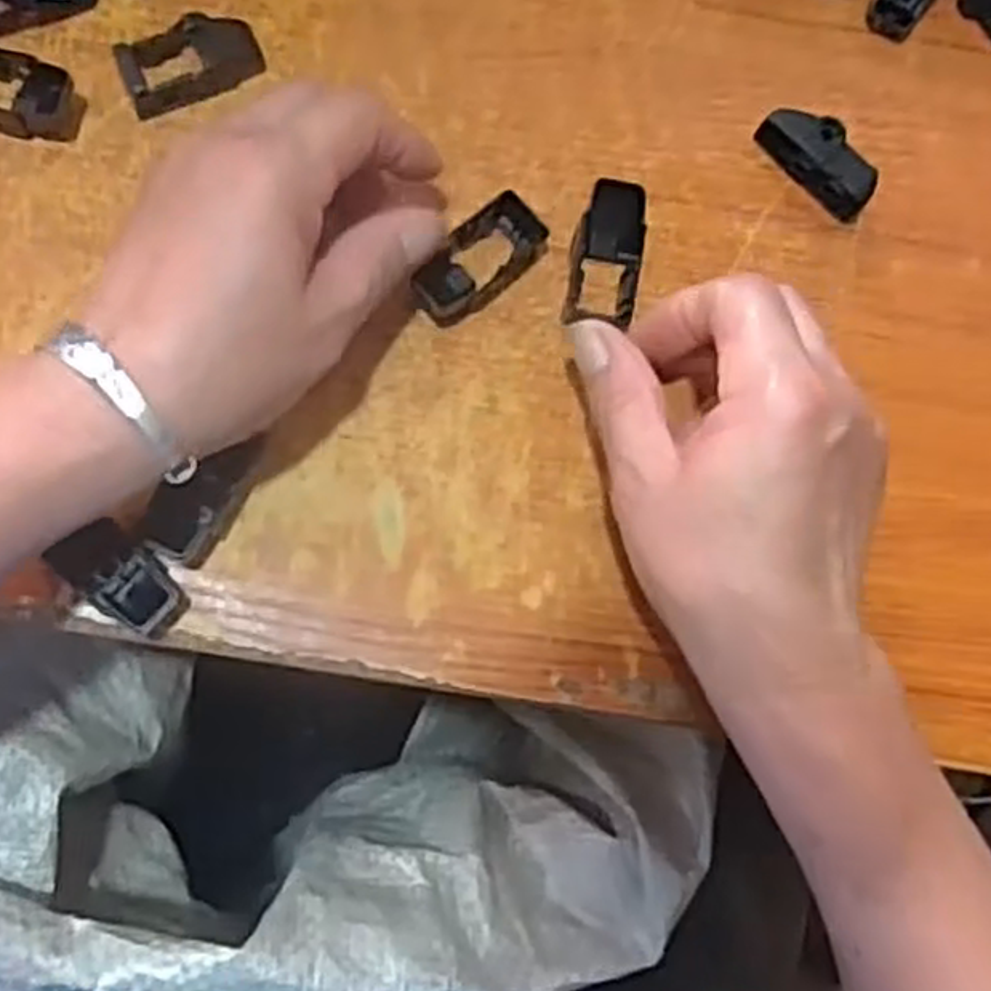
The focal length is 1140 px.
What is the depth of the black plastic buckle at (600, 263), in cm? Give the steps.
Edge pixels: (617, 179), (597, 320)
True span ~ 5.0 cm
Span in pixels = sqrt((617 - 597)**2 + (320 - 179)**2) = 142 px
Depth = focal length * true span / span in pixels = 1140 * 5.0 / 142 = 40.1 cm
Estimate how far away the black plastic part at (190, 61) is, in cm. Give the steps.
Edge pixels: (124, 89), (254, 33)
True span ~ 5.0 cm
Span in pixels = sqrt((254 - 124)**2 + (89 - 33)**2) = 142 px
Depth = focal length * true span / span in pixels = 1140 * 5.0 / 142 = 40.1 cm
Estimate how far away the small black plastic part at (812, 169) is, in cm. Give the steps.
Edge pixels: (771, 111), (871, 201)
True span ~ 4.8 cm
Span in pixels = sqrt((871 - 771)**2 + (201 - 111)**2) = 135 px
Depth = focal length * true span / span in pixels = 1140 * 4.8 / 135 = 40.5 cm
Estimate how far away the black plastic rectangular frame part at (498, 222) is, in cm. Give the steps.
Edge pixels: (420, 310), (532, 210)
True span ~ 5.2 cm
Span in pixels = sqrt((532 - 420)**2 + (310 - 210)**2) = 150 px
Depth = focal length * true span / span in pixels = 1140 * 5.2 / 150 = 39.5 cm
